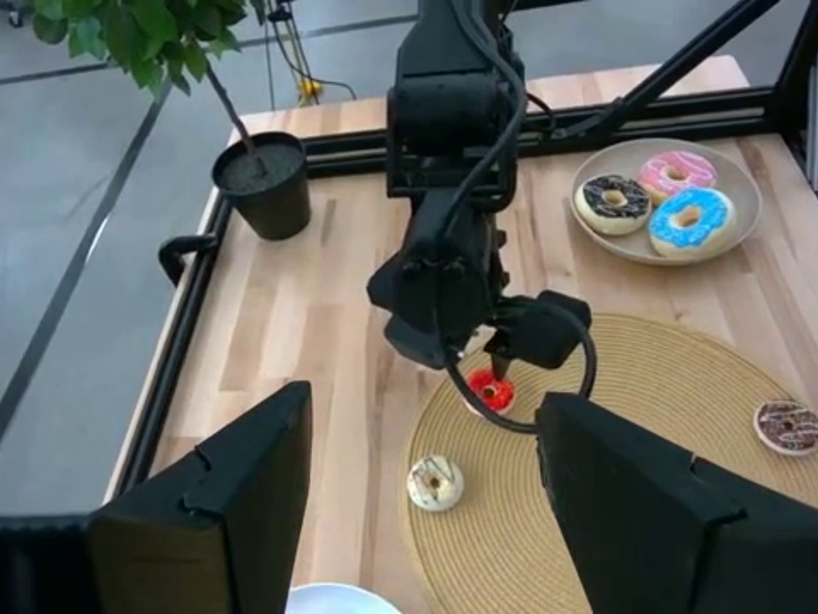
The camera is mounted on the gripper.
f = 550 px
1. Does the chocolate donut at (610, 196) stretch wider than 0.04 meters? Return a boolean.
True
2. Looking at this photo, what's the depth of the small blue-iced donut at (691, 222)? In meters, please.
0.571 meters.
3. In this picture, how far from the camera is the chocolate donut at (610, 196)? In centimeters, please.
62.5 centimeters.
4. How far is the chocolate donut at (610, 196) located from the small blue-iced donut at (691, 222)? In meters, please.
0.090 meters.
